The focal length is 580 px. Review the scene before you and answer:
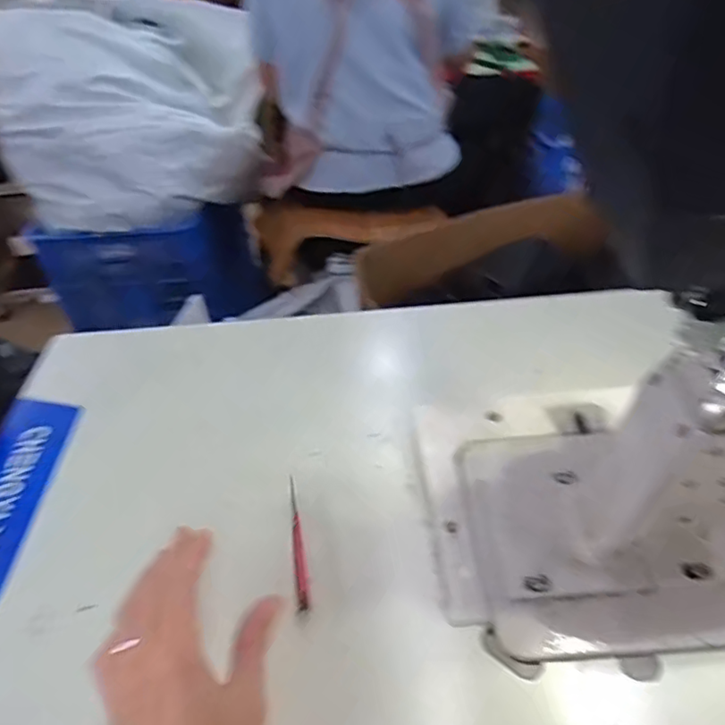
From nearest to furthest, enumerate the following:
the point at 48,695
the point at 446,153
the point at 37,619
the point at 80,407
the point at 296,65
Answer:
1. the point at 48,695
2. the point at 37,619
3. the point at 80,407
4. the point at 296,65
5. the point at 446,153

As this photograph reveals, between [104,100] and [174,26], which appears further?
[174,26]

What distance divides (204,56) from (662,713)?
1560mm

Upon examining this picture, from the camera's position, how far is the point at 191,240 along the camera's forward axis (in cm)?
135.6

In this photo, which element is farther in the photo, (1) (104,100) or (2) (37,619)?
(1) (104,100)

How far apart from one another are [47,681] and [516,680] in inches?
12.31

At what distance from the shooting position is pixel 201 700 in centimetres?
28.1

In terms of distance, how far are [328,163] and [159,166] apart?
1.132ft

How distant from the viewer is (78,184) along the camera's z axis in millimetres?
1225

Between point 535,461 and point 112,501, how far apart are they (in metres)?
0.36

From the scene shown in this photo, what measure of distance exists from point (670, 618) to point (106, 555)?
1.371 feet

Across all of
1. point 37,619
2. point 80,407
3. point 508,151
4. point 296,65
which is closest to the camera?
point 37,619

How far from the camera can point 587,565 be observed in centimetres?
41.3

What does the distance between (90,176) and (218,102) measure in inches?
15.81

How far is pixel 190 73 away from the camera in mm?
1382

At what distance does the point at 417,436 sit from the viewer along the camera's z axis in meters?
0.53

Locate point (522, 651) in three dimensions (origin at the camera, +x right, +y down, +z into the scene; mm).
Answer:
(107, 194, 383)

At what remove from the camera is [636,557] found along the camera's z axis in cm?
41.1

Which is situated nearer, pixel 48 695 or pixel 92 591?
pixel 48 695

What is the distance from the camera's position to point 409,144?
120.3 centimetres

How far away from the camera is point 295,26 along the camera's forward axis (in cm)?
105.2

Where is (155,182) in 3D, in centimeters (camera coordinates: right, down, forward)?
(-43.1, -37.1, 122.0)

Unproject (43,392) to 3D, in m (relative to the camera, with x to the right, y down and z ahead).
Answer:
(-0.337, 0.032, 0.606)
